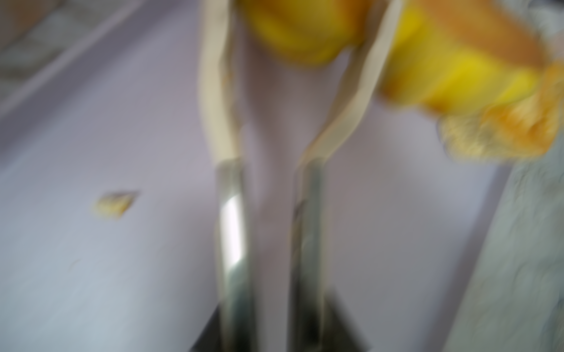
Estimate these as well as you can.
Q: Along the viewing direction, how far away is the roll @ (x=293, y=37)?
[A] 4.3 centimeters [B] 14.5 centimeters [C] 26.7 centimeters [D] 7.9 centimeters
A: D
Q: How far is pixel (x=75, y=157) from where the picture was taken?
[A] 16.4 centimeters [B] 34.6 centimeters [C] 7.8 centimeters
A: C
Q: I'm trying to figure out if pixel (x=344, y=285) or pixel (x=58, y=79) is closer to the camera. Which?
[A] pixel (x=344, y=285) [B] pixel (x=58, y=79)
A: B
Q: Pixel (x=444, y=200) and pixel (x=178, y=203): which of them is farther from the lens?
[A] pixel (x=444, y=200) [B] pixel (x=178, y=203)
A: A
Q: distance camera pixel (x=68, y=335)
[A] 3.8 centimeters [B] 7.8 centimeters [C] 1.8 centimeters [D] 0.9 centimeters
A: B
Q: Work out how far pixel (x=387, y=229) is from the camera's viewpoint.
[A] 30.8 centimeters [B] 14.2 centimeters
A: B
